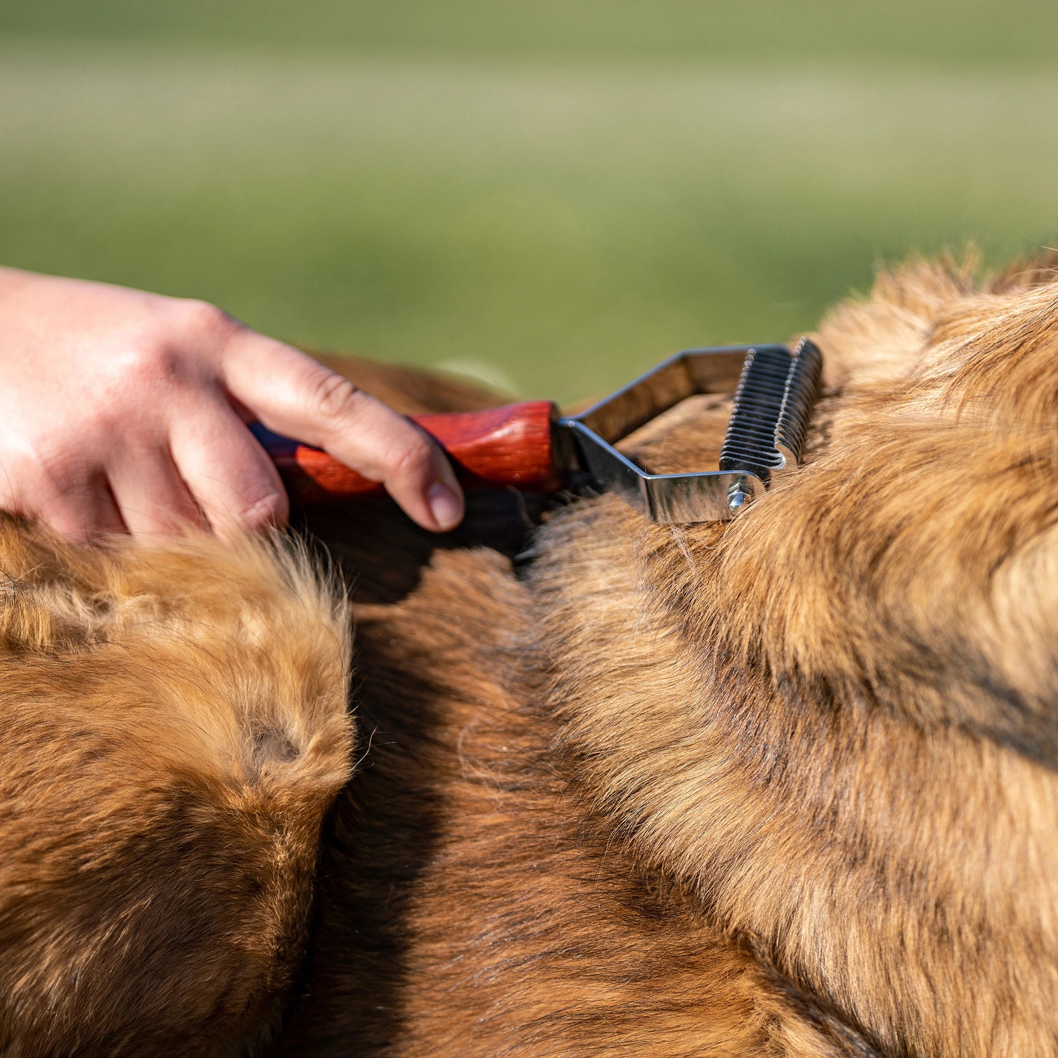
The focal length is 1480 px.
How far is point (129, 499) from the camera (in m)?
0.424
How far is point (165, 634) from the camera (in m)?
0.392
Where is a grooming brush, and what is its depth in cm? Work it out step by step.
Location: (599, 430)
Opposite edges: (281, 473), (810, 413)
Apparent size = √((810 - 281)² + (473 - 413)²) = 532 px
Real size ≈ 15.3 cm
Distance = focal length × real size / apparent size = 1480 × 15.3 / 532 = 42.6 cm
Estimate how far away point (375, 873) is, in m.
0.388
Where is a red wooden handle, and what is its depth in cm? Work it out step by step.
Location: (456, 434)
Opposite edges: (278, 470), (549, 440)
Apparent size = √((549 - 278)² + (470 - 440)²) = 273 px
Real size ≈ 8.0 cm
Distance = focal length × real size / apparent size = 1480 × 8.0 / 273 = 43.4 cm
